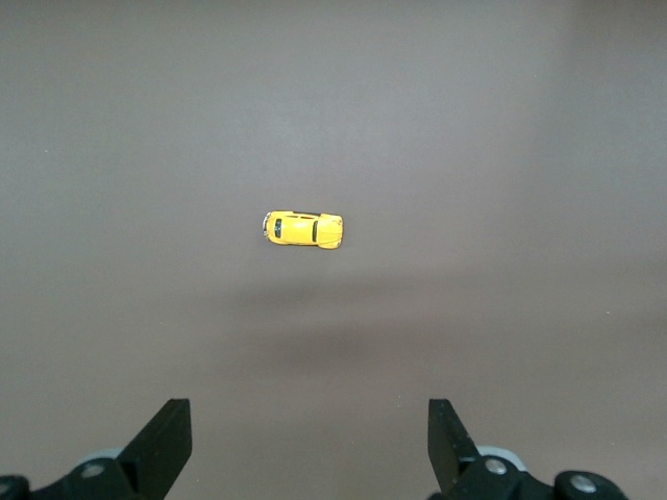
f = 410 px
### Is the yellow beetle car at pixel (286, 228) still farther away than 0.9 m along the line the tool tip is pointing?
No.

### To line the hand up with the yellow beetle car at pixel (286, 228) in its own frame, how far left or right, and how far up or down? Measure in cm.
Left 5.9 cm; up 6.3 cm.

